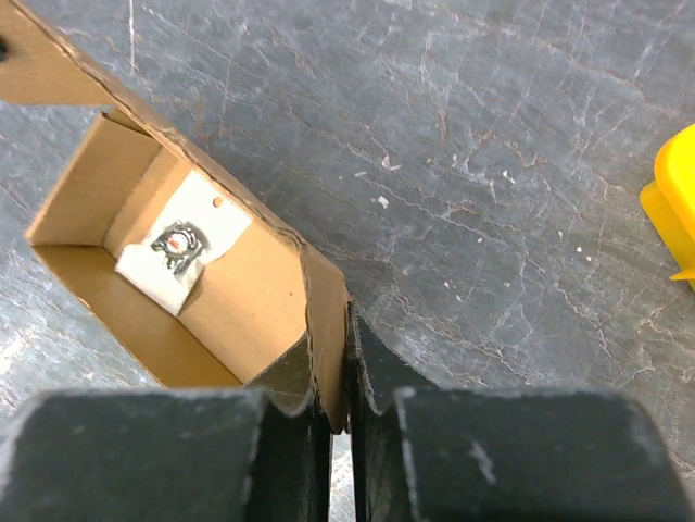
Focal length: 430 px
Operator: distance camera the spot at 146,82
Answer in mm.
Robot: 307 mm.
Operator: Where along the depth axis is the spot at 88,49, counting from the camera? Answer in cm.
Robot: 31.9 cm.
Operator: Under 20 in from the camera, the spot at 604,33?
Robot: Yes.
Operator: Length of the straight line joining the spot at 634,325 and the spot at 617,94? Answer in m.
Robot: 0.134 m.
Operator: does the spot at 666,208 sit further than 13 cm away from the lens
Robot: Yes.
